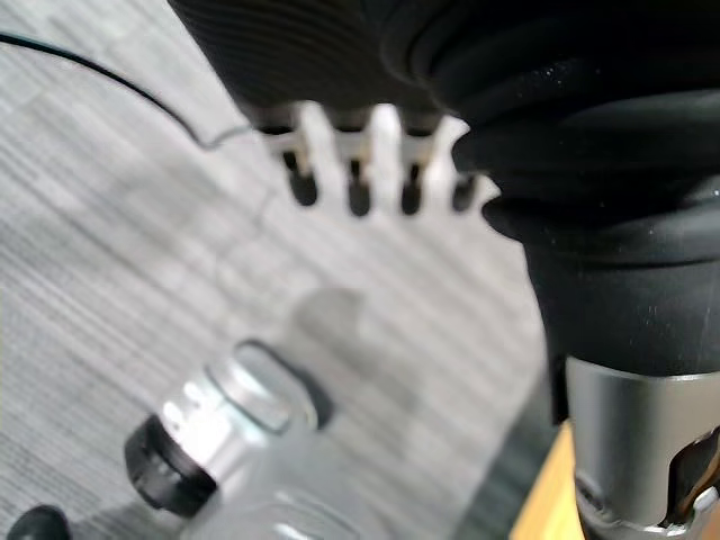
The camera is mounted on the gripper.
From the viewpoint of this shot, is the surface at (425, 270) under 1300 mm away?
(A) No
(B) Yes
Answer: B
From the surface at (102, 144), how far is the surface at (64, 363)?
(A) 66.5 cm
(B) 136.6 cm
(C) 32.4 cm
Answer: C
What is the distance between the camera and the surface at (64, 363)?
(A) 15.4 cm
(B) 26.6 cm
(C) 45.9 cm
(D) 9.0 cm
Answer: C
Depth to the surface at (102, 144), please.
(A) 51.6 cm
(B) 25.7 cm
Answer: A
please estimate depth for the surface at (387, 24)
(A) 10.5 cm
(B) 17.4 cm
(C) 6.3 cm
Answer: C
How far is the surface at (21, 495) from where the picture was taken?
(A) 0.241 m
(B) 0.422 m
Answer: B
